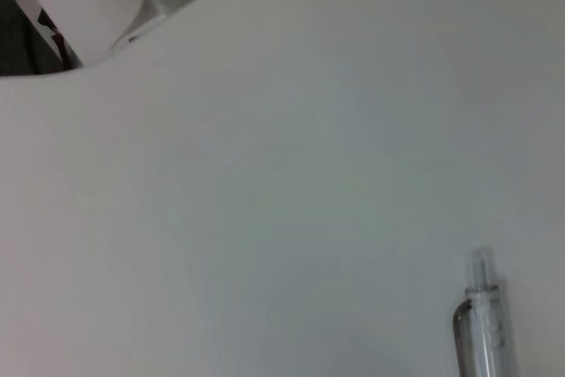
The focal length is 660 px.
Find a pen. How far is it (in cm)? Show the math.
Position in the image: (487, 368)
Endpoints: (460, 372), (514, 365)
Size in pixels = √((514 - 460)² + (372 - 365)²) = 54 px
Real size ≈ 1.8 cm
Depth = focal length · real size / size in pixels = 660 · 1.8 / 54 = 22.0 cm
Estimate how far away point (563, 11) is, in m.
0.23
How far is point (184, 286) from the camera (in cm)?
21.4
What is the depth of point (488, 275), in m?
0.22
